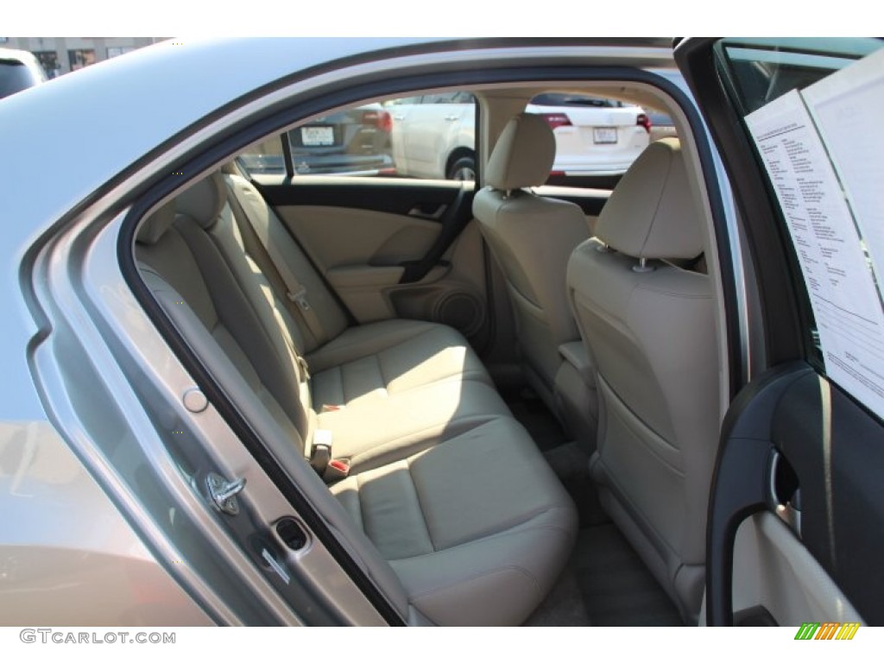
Query: what's the real distance the floor mat at column 618, row 583 to the car door panel at column 786, row 415
Result: My estimate is 0.68 m.
